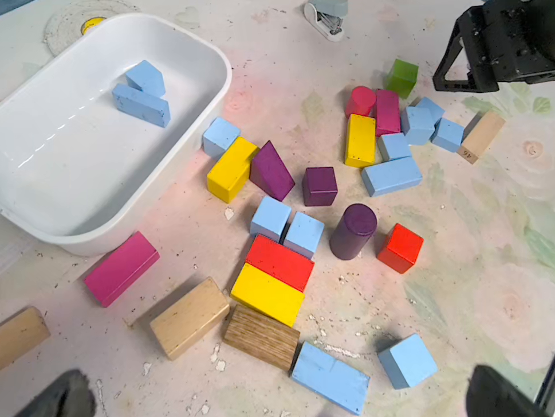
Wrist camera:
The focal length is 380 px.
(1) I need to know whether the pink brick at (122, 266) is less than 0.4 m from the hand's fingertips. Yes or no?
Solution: Yes
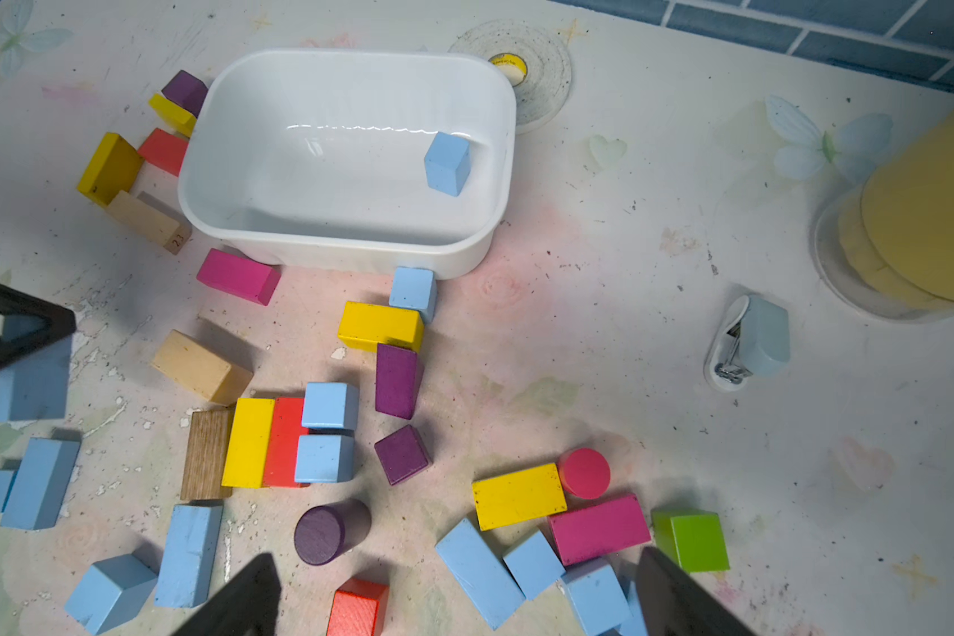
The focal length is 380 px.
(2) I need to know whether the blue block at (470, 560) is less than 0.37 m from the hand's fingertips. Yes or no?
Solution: Yes
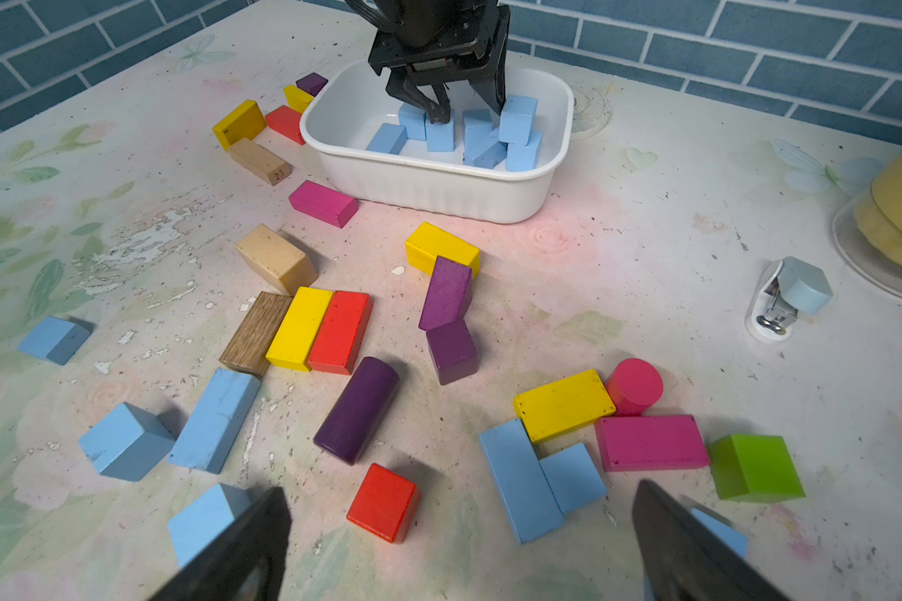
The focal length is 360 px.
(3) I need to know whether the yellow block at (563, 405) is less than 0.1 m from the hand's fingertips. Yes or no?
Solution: No
